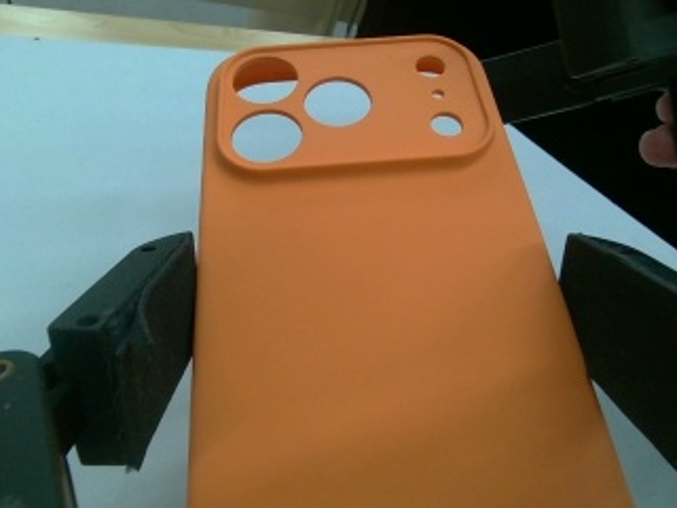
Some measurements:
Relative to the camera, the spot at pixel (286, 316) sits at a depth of 8.0 centimetres.
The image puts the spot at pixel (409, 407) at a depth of 7.4 centimetres.
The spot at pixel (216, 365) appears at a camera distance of 7.6 centimetres.
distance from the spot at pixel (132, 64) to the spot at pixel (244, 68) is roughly 24.7 centimetres
